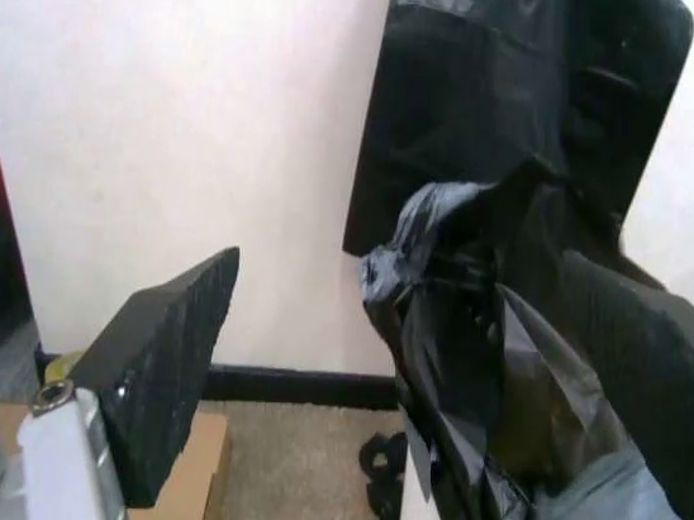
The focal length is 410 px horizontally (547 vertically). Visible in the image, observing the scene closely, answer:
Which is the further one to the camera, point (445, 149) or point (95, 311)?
point (95, 311)

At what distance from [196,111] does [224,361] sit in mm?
285

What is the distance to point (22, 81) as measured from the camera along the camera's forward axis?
47.2 centimetres

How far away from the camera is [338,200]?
54.7 cm

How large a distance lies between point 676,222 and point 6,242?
1015 mm

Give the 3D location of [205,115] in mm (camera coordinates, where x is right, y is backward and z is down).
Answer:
(-166, -497, -129)

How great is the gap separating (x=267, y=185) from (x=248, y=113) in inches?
2.81

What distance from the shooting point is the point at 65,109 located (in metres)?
0.485

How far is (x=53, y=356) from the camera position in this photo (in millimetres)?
607

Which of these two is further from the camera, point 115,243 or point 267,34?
point 115,243

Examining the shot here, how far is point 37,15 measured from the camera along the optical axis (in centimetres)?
44.8

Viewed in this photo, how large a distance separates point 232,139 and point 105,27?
0.155 metres

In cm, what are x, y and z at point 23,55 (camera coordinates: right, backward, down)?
(-35.1, -46.2, -16.7)

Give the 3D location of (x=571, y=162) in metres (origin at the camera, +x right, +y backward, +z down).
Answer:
(0.262, -0.463, -0.085)

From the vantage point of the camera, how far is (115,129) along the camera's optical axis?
497 millimetres

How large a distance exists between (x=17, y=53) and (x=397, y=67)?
0.412m

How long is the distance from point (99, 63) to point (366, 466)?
0.516 m

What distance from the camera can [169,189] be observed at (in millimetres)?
529

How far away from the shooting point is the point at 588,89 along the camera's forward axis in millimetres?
431

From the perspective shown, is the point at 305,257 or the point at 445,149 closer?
the point at 445,149

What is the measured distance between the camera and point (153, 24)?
0.457m
